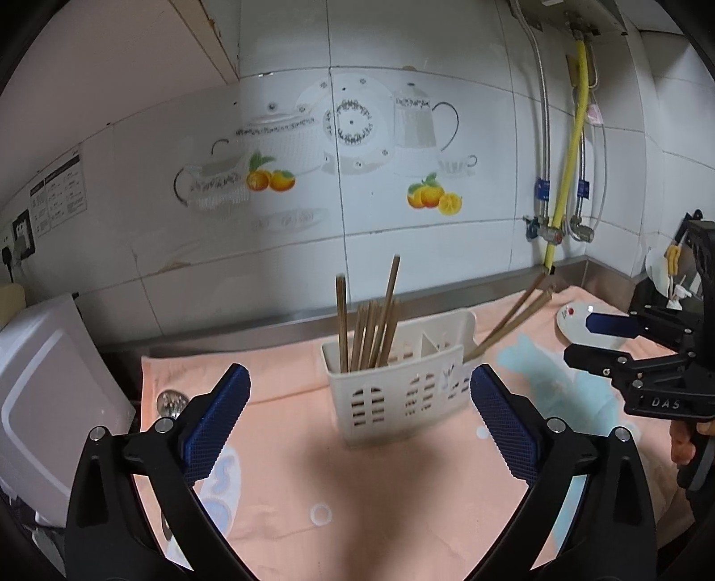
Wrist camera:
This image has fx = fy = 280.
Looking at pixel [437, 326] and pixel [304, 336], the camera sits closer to pixel [437, 326].
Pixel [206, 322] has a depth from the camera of fifteen inches.
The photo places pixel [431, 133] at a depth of fourteen inches.
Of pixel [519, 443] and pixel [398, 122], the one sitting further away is pixel [398, 122].
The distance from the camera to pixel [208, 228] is thirteen inches.
